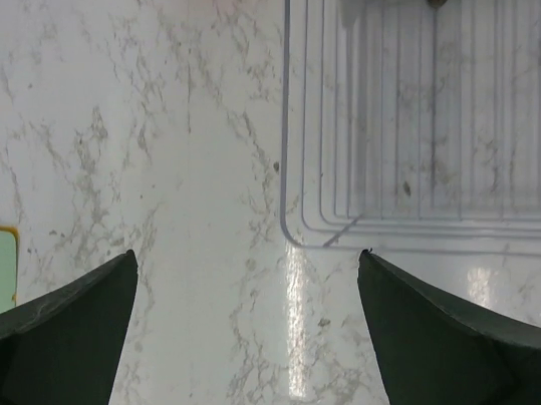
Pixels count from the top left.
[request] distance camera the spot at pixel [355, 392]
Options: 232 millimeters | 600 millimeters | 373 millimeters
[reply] 373 millimeters
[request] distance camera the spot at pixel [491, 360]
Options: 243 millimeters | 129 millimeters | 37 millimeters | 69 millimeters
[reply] 69 millimeters
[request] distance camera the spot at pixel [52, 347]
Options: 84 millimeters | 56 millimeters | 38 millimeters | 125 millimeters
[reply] 84 millimeters
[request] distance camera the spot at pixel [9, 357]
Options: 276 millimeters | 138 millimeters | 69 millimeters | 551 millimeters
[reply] 69 millimeters
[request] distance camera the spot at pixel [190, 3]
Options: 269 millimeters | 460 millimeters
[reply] 460 millimeters
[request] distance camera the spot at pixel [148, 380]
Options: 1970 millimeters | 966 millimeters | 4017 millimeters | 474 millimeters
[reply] 474 millimeters
